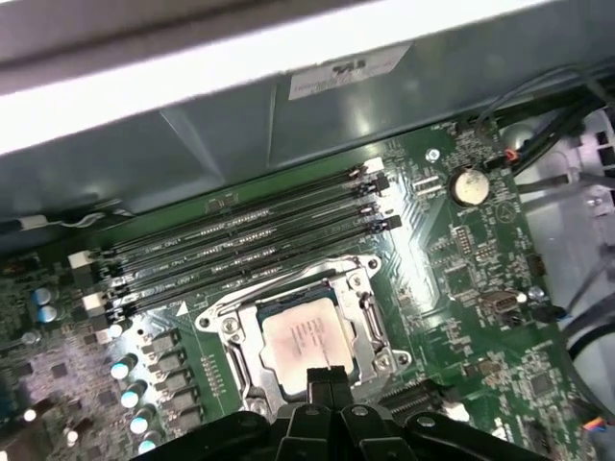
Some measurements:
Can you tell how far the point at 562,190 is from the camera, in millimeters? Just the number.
239
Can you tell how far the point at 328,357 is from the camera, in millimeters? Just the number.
197
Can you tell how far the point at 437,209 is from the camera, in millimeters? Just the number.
213
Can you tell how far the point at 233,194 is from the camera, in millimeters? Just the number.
199
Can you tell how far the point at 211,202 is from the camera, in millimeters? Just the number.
198
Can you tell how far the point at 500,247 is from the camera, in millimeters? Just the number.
218
